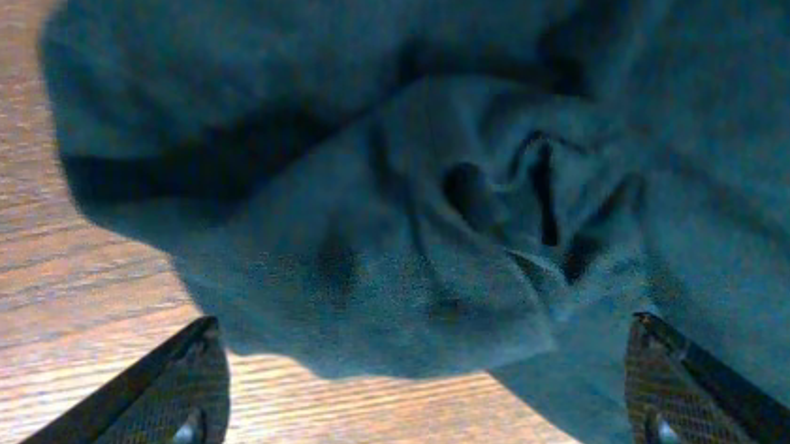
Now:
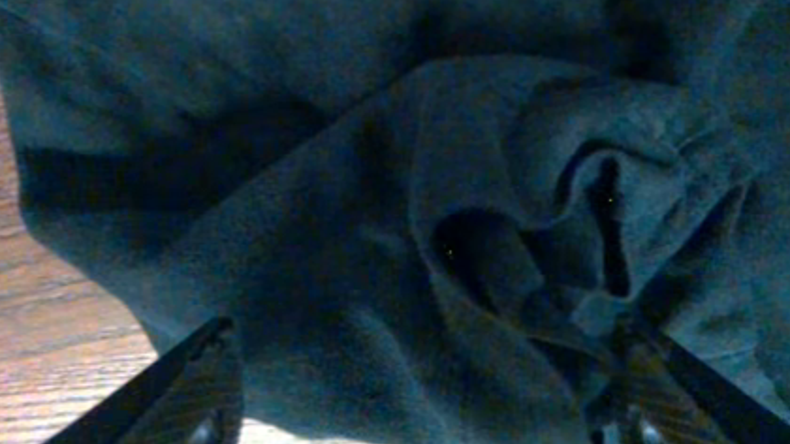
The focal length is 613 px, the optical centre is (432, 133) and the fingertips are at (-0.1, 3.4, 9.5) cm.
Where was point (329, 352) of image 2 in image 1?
[348, 300]
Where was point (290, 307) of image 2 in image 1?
[316, 269]
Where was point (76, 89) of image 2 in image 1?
[116, 107]
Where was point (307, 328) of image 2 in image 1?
[330, 283]
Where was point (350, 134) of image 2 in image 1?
[356, 139]
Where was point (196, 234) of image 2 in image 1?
[243, 213]
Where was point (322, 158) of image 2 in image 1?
[335, 158]
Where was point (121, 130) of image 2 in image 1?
[152, 140]
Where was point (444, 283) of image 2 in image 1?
[442, 217]
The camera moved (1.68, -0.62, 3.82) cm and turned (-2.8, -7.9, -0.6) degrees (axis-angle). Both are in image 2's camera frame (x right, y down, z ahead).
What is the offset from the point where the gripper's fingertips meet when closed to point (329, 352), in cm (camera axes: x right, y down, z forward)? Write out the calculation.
Same point in image 1: (348, 300)
Lens distortion: small
Without the rotation = (348, 300) rotated by (2.8, 7.9, 0.6) degrees = (432, 266)
Shift in x = 432 − 329 = 103 px
Pixels from centre = 432 − 432 = 0 px
Depth = (focal length × move right − pixels from centre × move ahead) ÷ shift = (613 × 1.68 − 0 × 3.82) ÷ 103 = (1029.84 − 0) ÷ 103 = 1029.84 ÷ 103 = 10.0 cm
Right of the camera = (x − centre x) × depth ÷ focal length = (329 − 432) × 10.0 ÷ 613 = -1.7 cm
Down from the camera = (y − centre y) × depth ÷ focal length = (352 − 133) × 10.0 ÷ 613 = 3.6 cm
From the fingertips = (right, down, depth) − fingertips = (-1.7, 3.6, 10.0) − (-0.1, 3.4, 9.5) = (-1.6, 0.2, 0.5) cm
Would closing now pinch that exact spot? yes
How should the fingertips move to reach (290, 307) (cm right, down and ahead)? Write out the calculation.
Same point in image 1: (316, 269)
Lens distortion: small
Without the rotation = (316, 269) rotated by (2.8, 7.9, 0.6) degrees = (401, 235)
Shift in x = 401 − 290 = 111 px
Pixels from centre = 401 − 432 = -31 px
Depth = (focal length × move right − pixels from centre × move ahead) ÷ shift = (613 × 1.68 − (-31) × 3.82) ÷ 111 = (1029.84 − (-118.42)) ÷ 111 = 1148.26 ÷ 111 = 10.3 cm
Right of the camera = (x − centre x) × depth ÷ focal length = (290 − 432) × 10.3 ÷ 613 = -2.4 cm
Down from the camera = (y − centre y) × depth ÷ focal length = (307 − 133) × 10.3 ÷ 613 = 2.9 cm
From the fingertips = (right, down, depth) − fingertips = (-2.4, 2.9, 10.3) − (-0.1, 3.4, 9.5) = (-2.3, -0.5, 0.8) cm
Would closing now pinch that exact spot? maybe
